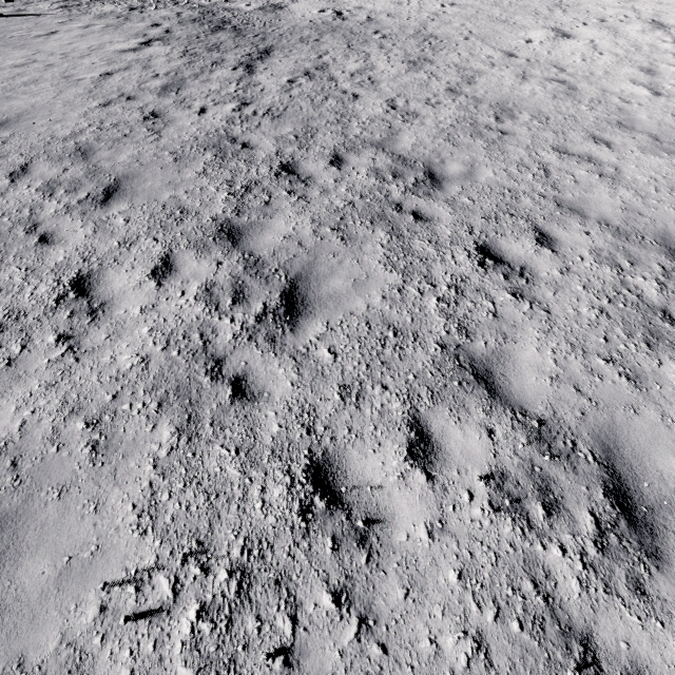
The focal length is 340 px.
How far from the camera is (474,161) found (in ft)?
22.7

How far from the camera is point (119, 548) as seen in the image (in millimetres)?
2846

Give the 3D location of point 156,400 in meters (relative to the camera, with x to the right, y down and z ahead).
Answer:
(-1.94, 0.67, 3.61)

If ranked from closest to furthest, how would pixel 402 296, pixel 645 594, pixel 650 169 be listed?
pixel 645 594
pixel 402 296
pixel 650 169

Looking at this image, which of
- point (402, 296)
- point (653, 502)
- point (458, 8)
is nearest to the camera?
point (653, 502)

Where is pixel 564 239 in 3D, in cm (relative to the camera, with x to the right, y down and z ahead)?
(363, -156, 539)

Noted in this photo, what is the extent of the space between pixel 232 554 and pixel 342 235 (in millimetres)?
4380

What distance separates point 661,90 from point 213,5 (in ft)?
69.1

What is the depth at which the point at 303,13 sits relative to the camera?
16.7m

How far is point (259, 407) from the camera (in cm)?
362

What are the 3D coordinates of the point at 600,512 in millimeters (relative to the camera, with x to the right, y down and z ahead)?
(2430, 1612, 3117)

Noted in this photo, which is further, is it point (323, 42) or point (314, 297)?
point (323, 42)

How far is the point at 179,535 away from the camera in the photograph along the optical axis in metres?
2.92

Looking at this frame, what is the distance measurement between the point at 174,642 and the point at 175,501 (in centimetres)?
99

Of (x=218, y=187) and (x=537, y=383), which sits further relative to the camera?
(x=218, y=187)

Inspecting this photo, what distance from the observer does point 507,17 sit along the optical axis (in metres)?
14.2

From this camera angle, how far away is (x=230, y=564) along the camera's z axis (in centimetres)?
281

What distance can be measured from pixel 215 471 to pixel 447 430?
2360mm

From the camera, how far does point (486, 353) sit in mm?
4117

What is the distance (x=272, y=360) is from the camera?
3.96m

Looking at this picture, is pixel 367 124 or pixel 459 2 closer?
pixel 367 124

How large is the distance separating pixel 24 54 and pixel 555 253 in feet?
53.7

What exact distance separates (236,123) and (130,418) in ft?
23.8
